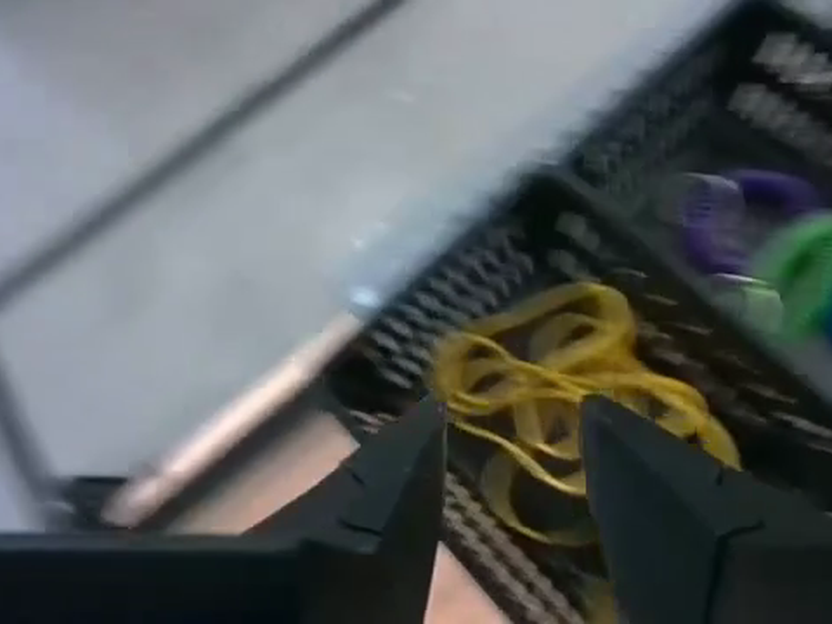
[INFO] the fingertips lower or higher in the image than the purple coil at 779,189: Lower.
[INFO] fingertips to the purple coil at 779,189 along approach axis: 13.4 cm.
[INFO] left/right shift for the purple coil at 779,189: Right 11.6 cm.
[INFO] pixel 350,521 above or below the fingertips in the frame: Below.
